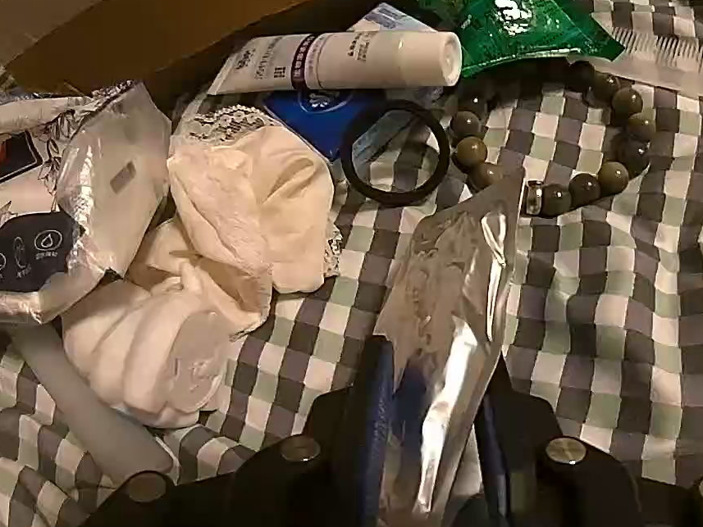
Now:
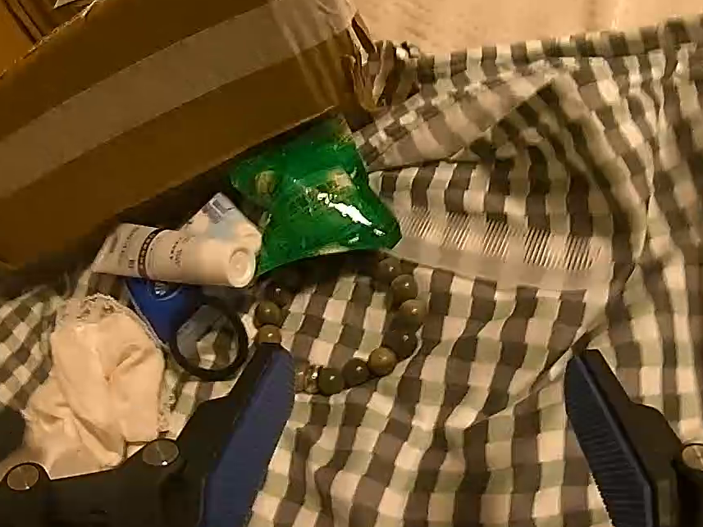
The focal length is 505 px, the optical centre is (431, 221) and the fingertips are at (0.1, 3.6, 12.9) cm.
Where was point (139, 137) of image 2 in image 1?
out of view
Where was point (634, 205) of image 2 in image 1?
out of view
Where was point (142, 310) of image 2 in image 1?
[293, 127]
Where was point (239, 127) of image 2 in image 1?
out of view
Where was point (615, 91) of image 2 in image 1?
out of view
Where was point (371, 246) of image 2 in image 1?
[587, 57]
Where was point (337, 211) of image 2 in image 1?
[547, 18]
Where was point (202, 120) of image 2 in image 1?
out of view
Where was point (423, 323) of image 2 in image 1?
[651, 139]
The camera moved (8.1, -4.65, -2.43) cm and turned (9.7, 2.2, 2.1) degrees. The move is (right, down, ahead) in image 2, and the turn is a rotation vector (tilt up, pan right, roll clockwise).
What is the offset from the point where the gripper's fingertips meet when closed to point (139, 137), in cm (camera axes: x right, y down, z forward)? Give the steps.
Same point in image 1: out of view, so can't triangulate
Depth ≈ 20.8 cm
Right of the camera ≈ -13.9 cm
Down from the camera ≈ -4.0 cm
From the fingertips = (right, down, depth) - fingertips = (-13.9, -4.0, 20.8) - (0.1, 3.6, 12.9) = (-14.0, -7.6, 7.9) cm
Would the fingertips close on that exact spot? no
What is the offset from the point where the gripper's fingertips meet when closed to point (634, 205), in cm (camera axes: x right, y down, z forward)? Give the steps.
Same point in image 1: out of view, so can't triangulate
Depth ≈ 18.7 cm
Right of the camera ≈ 8.0 cm
Down from the camera ≈ -0.6 cm
From the fingertips = (right, down, depth) - fingertips = (8.0, -0.6, 18.7) - (0.1, 3.6, 12.9) = (7.9, -4.2, 5.8) cm
Would the fingertips close on that exact spot? no
